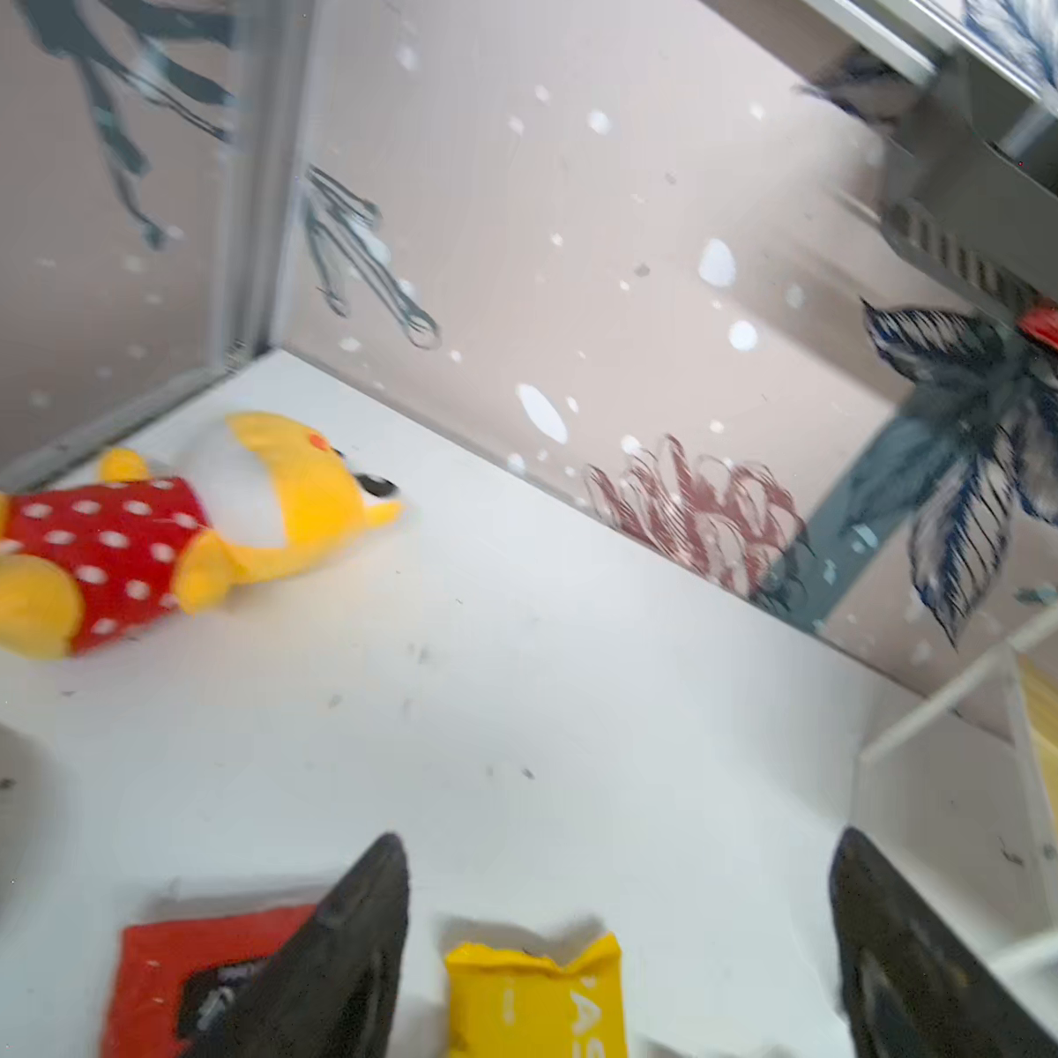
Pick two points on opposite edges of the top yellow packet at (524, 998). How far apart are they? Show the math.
Real size ~ 8.2 cm
Endpoints: (449, 1002), (620, 995)
Size in pixels = sqrt((620 - 449)**2 + (1002 - 995)**2) = 171 px
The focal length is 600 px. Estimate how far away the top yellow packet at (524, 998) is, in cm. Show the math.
Distance from the camera = focal length * real size / size in pixels = 600 * 8.2 / 171 = 28.8 cm
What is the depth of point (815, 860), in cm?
42.9
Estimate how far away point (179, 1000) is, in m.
0.217
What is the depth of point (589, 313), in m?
0.524
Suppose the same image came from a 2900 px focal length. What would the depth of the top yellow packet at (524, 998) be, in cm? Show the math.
Distance from the camera = focal length * real size / size in pixels = 2900 * 8.2 / 171 = 139.1 cm
